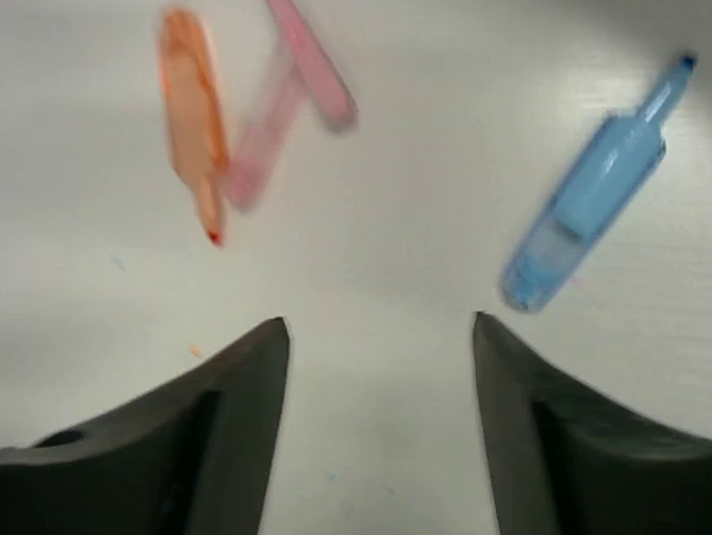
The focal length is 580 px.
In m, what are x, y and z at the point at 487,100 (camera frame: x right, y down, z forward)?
(0.057, -0.072, 0.241)

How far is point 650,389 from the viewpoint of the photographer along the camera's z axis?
0.219 meters

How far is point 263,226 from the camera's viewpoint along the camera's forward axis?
27.8 cm

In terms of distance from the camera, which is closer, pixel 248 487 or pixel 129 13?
pixel 248 487

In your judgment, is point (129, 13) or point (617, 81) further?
point (129, 13)

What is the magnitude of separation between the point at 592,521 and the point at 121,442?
5.8 cm

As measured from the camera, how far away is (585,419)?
3.16 inches

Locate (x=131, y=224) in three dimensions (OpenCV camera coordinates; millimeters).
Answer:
(-115, -23, 304)

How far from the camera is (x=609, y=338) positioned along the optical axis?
0.224 m

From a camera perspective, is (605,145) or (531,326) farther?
(531,326)

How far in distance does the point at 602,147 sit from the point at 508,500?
6.11 inches

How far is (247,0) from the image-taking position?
0.281m

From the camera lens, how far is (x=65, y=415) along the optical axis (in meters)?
0.318

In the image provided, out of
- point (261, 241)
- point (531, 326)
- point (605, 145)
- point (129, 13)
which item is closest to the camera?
point (605, 145)

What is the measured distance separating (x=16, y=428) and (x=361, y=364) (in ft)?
0.677

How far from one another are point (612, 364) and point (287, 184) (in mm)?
164

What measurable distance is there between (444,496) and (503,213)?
0.409 ft

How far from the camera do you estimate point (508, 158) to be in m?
0.238

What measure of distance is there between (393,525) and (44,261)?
23.1 centimetres

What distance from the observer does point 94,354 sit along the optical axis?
0.311 metres

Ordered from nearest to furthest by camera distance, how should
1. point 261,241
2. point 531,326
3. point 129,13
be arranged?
point 531,326 < point 261,241 < point 129,13

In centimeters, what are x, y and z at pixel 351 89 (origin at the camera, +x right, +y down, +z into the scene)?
(-0.2, -8.2, 26.2)

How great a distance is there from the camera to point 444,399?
0.247 meters
